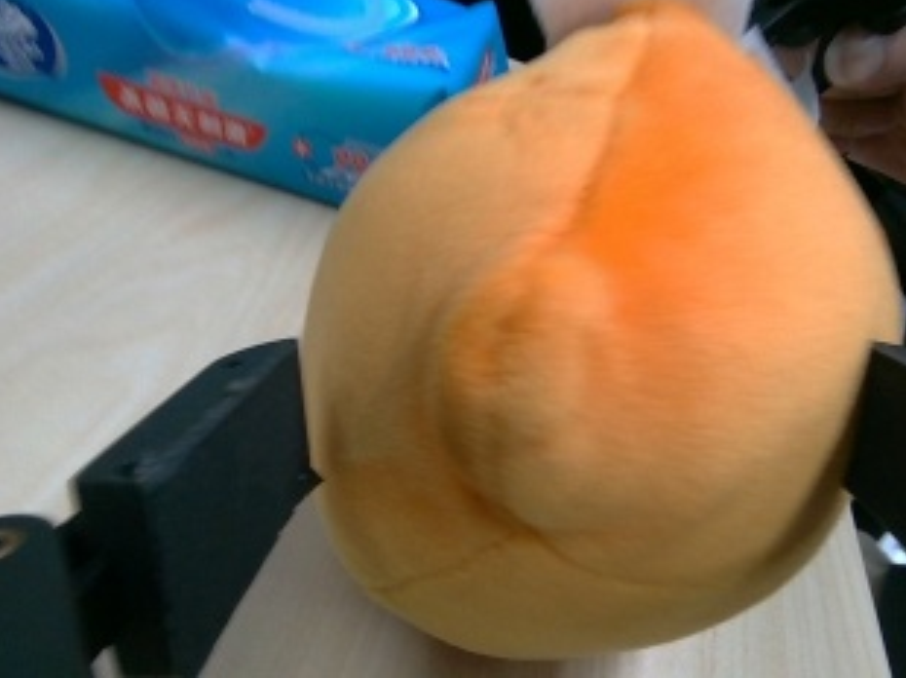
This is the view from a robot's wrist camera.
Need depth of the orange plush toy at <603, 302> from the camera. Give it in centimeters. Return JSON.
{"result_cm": 7.5}
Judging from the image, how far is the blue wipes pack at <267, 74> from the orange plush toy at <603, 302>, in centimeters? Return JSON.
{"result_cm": 19.2}
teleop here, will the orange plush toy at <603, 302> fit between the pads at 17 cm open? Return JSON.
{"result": true}
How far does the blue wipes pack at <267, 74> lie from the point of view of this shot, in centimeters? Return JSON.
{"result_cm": 21.8}
